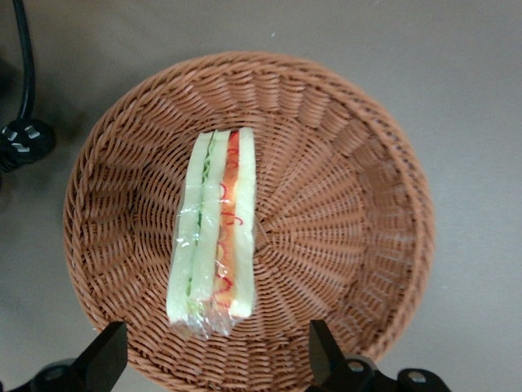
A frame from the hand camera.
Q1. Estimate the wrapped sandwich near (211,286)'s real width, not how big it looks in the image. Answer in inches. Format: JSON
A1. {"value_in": 2.0}

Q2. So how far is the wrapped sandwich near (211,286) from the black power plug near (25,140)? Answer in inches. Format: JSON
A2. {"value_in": 7.6}

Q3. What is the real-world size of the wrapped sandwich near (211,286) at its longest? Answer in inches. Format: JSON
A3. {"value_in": 5.6}

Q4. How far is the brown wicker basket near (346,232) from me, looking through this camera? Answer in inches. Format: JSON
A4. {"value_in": 10.8}

